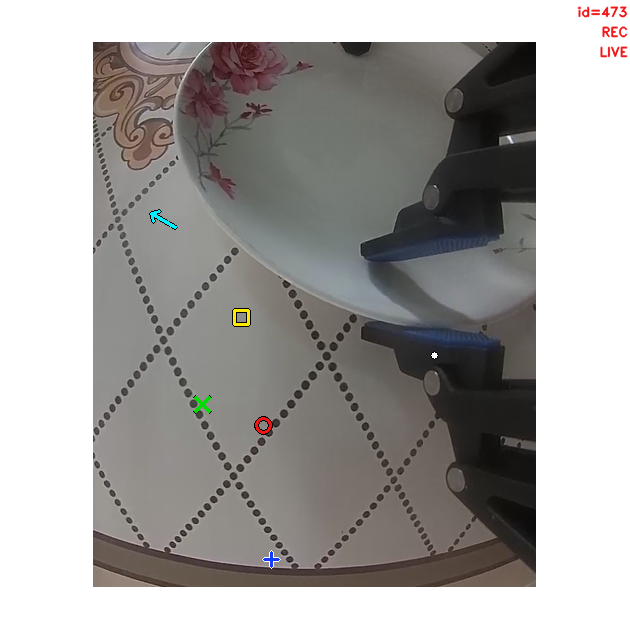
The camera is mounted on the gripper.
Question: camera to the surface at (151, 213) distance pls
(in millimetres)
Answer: Depth: 129 mm.

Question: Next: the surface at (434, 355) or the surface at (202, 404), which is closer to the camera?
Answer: The surface at (434, 355) is nearer the lens.

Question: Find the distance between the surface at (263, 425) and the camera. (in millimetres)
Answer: It's roughly 119 mm from the lens.

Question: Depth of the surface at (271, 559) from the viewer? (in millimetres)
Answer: Close to 109 mm.

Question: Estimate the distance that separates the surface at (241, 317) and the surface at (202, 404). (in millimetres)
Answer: I'd say 38 mm.

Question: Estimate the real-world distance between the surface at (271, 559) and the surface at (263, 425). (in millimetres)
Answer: I'd say 65 mm.

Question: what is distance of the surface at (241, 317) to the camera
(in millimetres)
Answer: It's 125 mm away.

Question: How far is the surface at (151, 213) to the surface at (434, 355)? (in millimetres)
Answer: Roughly 130 mm in a straight line.

